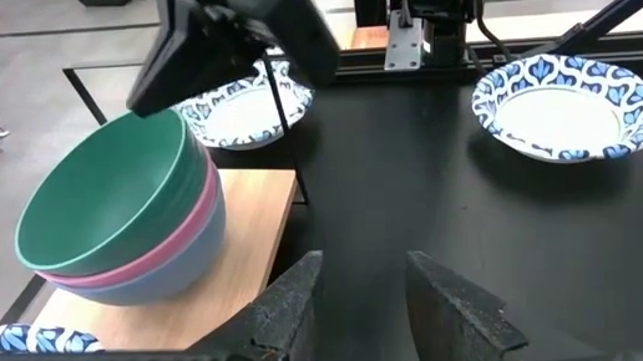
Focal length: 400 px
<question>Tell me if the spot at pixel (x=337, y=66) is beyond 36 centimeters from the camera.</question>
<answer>no</answer>
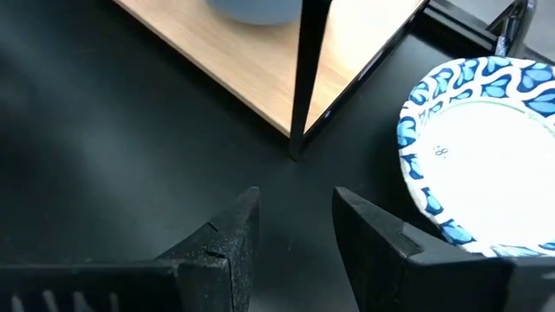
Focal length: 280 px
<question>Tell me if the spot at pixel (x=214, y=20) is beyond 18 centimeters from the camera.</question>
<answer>yes</answer>
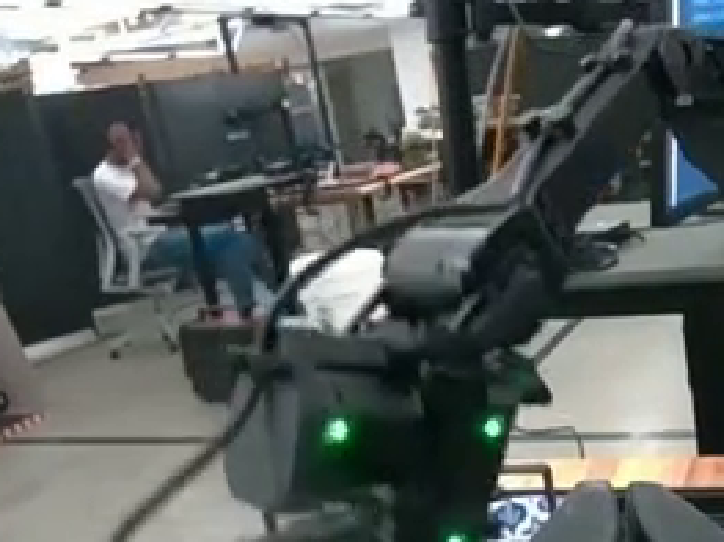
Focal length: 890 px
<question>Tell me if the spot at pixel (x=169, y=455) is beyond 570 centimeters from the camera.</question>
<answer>no</answer>
